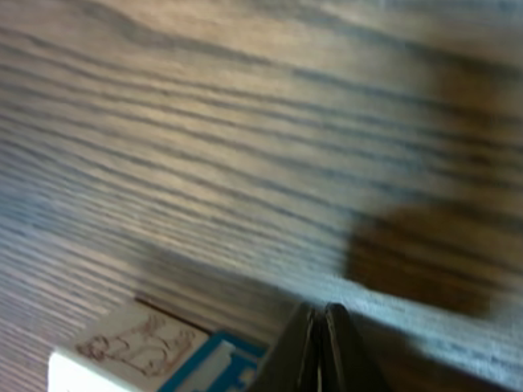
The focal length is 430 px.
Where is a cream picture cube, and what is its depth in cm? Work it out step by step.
Pixel: (113, 366)
Edge pixels: (52, 356), (191, 356)
Apparent size = 191 - 52 = 139 px
Real size ≈ 3.4 cm
Depth = focal length · real size / apparent size = 430 · 3.4 / 139 = 10.5 cm
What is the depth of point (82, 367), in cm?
10.6
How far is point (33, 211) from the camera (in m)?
0.144
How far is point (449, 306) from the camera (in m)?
0.101
